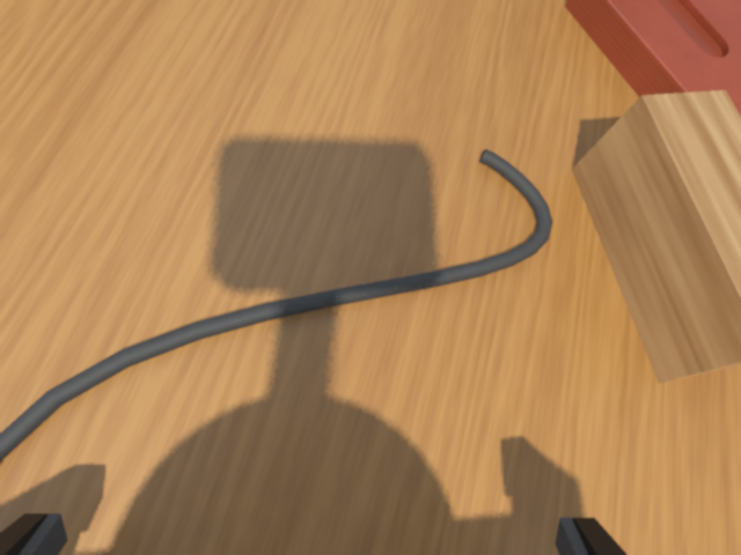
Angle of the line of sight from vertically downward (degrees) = 24
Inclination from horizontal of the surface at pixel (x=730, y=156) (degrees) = 0
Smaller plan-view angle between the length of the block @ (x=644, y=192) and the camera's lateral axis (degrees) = 77
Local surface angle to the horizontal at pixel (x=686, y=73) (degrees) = 0
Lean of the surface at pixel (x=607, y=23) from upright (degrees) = 0
